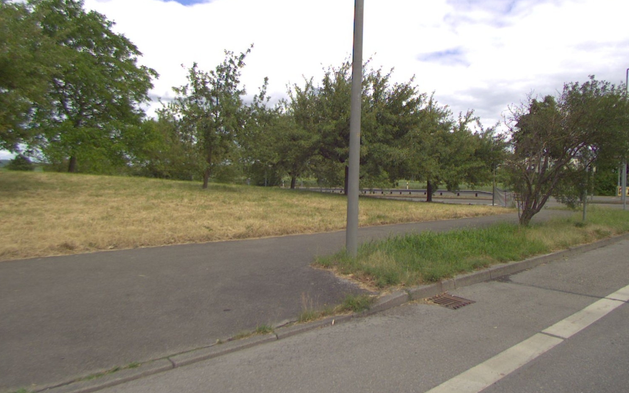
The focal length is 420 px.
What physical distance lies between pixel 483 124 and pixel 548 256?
19.6m

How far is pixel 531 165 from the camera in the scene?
1001 cm

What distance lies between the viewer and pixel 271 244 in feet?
27.4

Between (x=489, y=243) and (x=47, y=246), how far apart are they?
7.62m

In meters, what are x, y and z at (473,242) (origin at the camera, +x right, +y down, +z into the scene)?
(2.91, 0.81, 7.64)

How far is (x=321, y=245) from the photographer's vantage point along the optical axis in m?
8.21

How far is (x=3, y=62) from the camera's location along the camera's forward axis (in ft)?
31.7

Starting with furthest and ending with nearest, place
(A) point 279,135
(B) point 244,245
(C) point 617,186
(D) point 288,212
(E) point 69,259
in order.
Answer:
(C) point 617,186 > (A) point 279,135 > (D) point 288,212 > (B) point 244,245 > (E) point 69,259

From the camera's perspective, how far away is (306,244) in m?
8.35

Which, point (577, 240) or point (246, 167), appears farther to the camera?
point (246, 167)

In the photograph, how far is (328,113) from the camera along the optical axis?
17.5 m

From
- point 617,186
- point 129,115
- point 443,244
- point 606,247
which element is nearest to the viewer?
point 443,244

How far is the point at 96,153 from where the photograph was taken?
66.9 ft

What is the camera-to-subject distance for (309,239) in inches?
352

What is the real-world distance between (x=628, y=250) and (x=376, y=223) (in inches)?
233

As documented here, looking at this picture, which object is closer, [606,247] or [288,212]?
[606,247]

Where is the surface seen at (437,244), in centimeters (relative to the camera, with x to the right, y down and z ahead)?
(210, 80, 717)

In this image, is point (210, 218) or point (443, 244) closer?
point (443, 244)

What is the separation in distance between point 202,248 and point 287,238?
2.04m

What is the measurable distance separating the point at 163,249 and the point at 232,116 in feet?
24.1

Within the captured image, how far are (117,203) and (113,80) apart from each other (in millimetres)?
15740

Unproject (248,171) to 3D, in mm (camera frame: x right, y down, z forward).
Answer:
(-5259, -1926, 33690)

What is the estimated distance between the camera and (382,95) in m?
19.3
